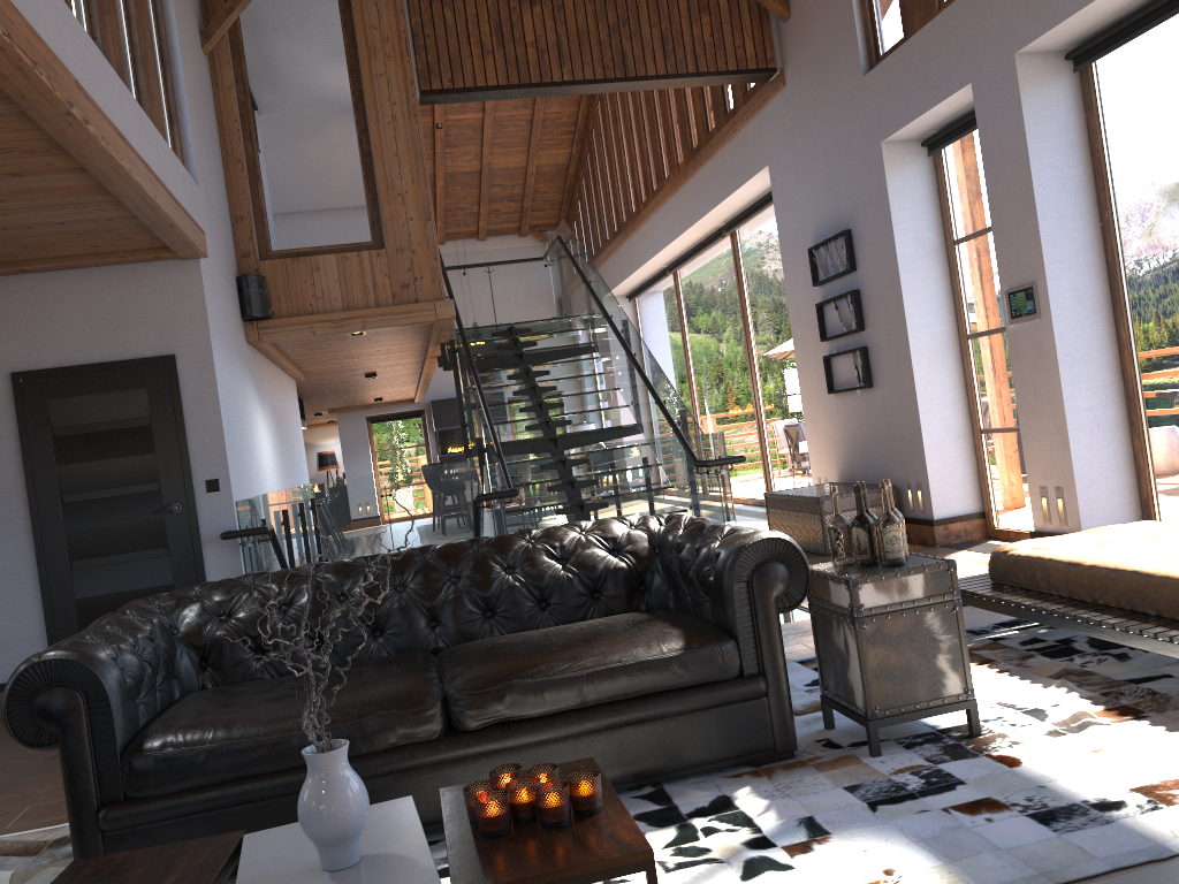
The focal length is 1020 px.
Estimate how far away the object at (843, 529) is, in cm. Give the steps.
Edges: (833, 483), (843, 565)
True span ≈ 29.5 cm
Apparent span = sqrt((843 - 833)^2 + (565 - 483)^2) = 83 px
Distance from the camera = focal length * true span / apparent span = 1020 * 29.5 / 83 = 362.5 cm
